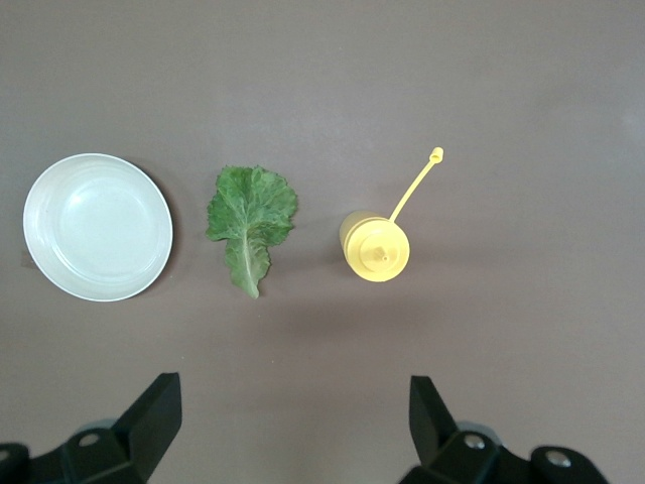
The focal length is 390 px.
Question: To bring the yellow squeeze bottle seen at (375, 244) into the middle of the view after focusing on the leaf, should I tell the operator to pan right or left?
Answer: right

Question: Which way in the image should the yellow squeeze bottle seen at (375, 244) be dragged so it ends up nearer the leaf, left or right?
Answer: left

